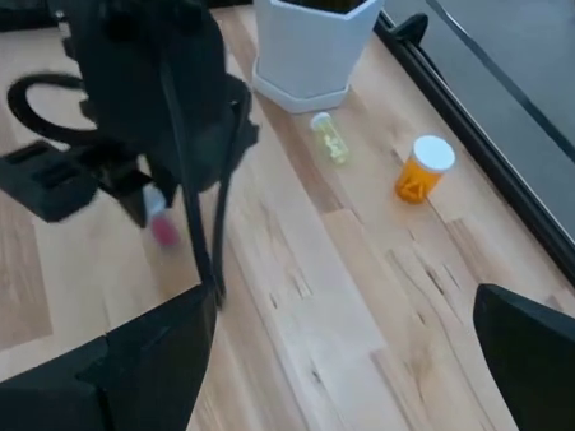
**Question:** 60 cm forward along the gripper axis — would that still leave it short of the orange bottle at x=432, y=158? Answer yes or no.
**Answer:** No

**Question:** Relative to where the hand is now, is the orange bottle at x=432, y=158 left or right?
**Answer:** Right

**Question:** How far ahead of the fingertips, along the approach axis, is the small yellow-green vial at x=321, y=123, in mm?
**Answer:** About 404 mm

